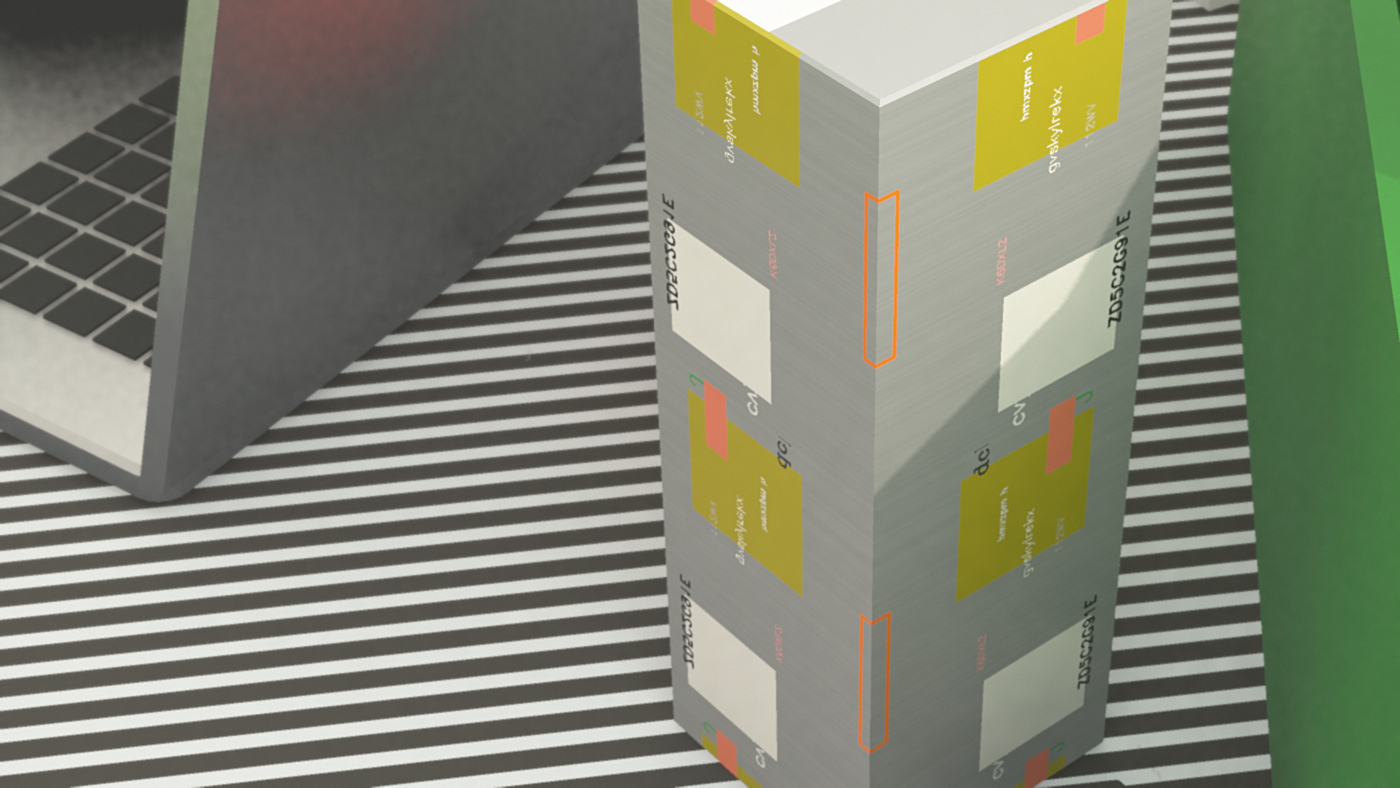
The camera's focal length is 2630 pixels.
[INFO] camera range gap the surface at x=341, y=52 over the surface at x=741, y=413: 8.1 cm
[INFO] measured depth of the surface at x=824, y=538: 51.4 cm
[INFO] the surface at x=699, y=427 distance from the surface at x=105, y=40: 36.9 cm
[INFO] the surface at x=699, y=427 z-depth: 53.7 cm
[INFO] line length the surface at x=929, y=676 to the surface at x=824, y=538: 4.3 cm
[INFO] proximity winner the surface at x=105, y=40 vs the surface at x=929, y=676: the surface at x=929, y=676
